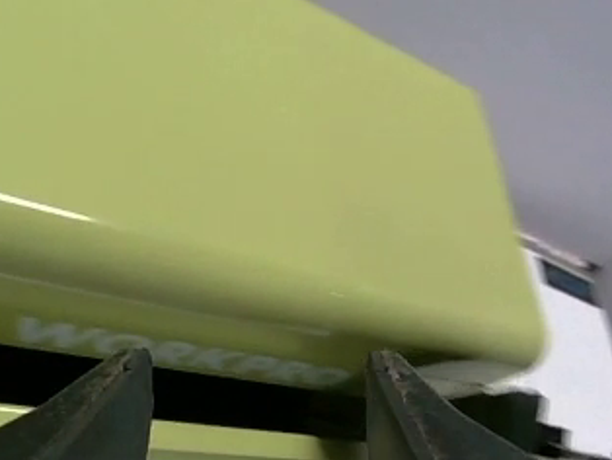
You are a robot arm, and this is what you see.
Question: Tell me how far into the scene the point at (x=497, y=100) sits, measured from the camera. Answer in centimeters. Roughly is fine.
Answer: 65 cm

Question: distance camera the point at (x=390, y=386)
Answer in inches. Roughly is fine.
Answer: 5 in

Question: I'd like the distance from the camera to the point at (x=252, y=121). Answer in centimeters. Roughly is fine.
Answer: 25 cm

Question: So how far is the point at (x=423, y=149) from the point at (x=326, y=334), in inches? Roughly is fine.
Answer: 4 in

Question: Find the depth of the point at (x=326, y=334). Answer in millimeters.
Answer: 253 mm

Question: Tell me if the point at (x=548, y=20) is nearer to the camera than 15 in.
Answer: no

